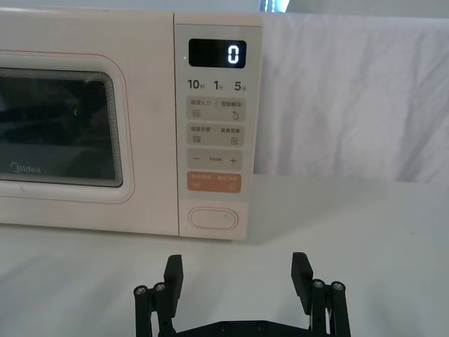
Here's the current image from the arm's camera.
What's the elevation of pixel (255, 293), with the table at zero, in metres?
0.00
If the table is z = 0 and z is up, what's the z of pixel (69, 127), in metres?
0.14
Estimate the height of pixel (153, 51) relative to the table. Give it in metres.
0.22
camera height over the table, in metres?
0.22
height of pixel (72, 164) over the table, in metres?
0.09
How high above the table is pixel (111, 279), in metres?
0.00
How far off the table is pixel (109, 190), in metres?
0.07
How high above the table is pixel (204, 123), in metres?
0.15
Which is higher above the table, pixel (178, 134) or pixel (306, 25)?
pixel (306, 25)
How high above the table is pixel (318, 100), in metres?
0.13
